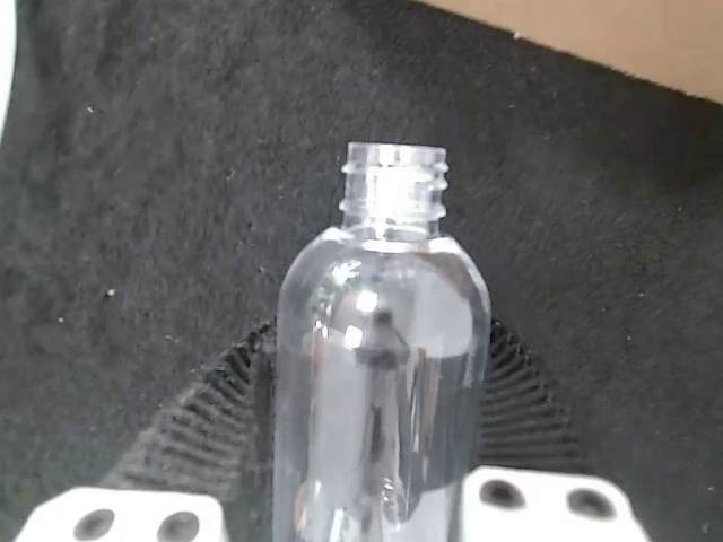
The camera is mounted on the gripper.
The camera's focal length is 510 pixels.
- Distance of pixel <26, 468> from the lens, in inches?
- about 5.5 inches
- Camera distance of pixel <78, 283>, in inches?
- about 5.3 inches
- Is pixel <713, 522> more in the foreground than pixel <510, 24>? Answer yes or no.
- no
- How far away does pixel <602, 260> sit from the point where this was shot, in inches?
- about 5.6 inches
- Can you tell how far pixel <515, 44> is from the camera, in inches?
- about 5.2 inches
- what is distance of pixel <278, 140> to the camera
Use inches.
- about 5.1 inches
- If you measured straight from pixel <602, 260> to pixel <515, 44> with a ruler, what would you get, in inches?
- about 2.4 inches
